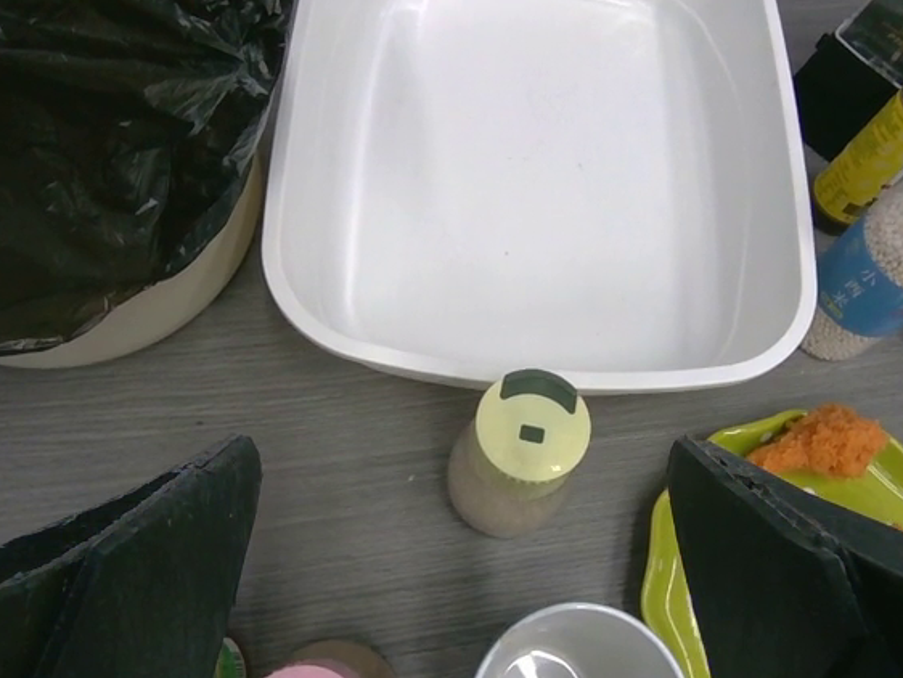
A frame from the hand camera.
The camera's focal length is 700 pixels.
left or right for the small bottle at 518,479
Easy: right.

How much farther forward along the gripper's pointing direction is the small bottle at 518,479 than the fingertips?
5.8 centimeters ahead.

